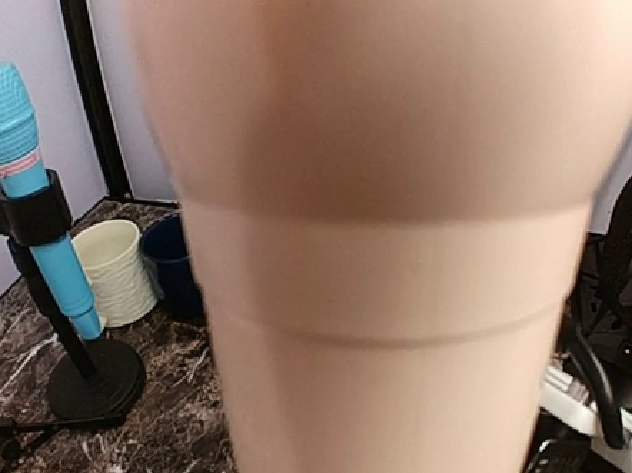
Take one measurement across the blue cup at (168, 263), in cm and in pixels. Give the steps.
Real size: about 11.0 cm
Opposite edges: (157, 222), (183, 319)
Apparent size = sqrt((183 - 157)^2 + (319 - 222)^2) = 100 px
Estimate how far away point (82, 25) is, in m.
0.60
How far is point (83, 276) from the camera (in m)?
0.35
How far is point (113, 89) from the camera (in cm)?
68.3
